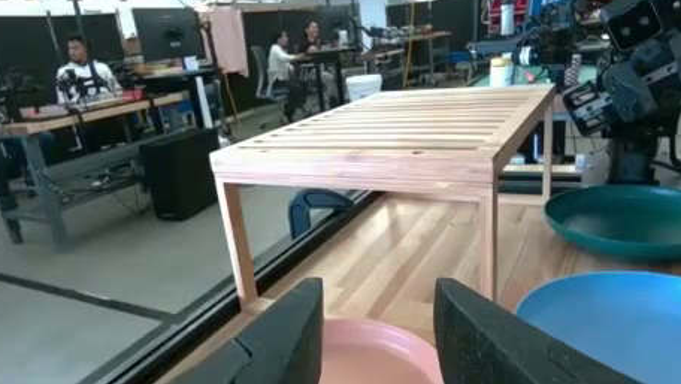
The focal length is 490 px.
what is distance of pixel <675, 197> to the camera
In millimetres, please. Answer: 607
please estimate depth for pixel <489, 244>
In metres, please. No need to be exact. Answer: 0.35
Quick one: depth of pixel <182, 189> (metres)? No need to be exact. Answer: 3.43
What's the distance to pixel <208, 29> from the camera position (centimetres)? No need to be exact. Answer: 432
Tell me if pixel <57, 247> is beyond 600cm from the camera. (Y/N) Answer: N.
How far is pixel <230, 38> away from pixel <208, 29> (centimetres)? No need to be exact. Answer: 42
